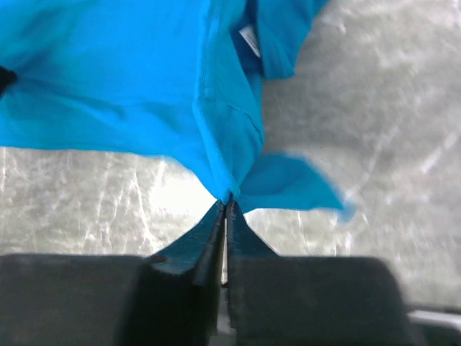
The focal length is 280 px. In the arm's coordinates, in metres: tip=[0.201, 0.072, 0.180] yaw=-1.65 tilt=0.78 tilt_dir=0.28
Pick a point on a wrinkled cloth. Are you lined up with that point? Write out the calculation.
Wrinkled cloth: pixel (146, 78)
Where the gripper would land if lowered vertically: (280, 168)
Gap right in the image: about -0.174 m
Gap up in the image: about 0.101 m
Image right, in the arm's axes = (cos(yaw), sin(yaw)) = (cos(-1.65), sin(-1.65)) = (-0.079, -0.997)
Image up, in the arm's axes = (-sin(yaw), cos(yaw)) = (0.997, -0.079)
Move = gap right * image right + gap up * image up = -0.174 * (-0.079, -0.997) + 0.101 * (0.997, -0.079) = (0.114, 0.165) m
New position = tip + move = (0.201, 0.072) + (0.114, 0.165) = (0.315, 0.237) m
Distance to move = sqrt(0.114^2 + 0.165^2) = 0.201 m
Lined up (within 0.02 m)? 0.201 >= 0.02, so no
